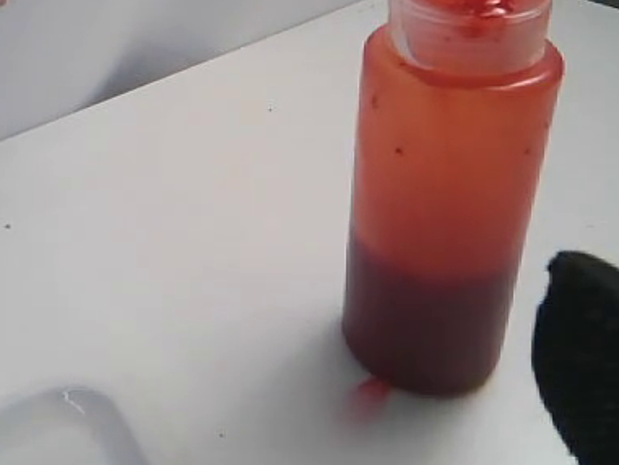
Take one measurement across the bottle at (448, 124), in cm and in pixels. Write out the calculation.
True size: about 6.6 cm
Edges: (360, 110), (546, 141)
Size in the image = sqrt((546 - 360)^2 + (141 - 110)^2) = 189 px
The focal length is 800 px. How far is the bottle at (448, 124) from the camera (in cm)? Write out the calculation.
Distance from the camera = focal length * true size / size in the image = 800 * 6.6 / 189 = 27.9 cm
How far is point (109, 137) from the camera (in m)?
0.510
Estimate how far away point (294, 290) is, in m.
0.389
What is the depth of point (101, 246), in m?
0.420
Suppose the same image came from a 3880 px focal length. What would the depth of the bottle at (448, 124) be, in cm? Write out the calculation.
Distance from the camera = focal length * true size / size in the image = 3880 * 6.6 / 189 = 135.5 cm
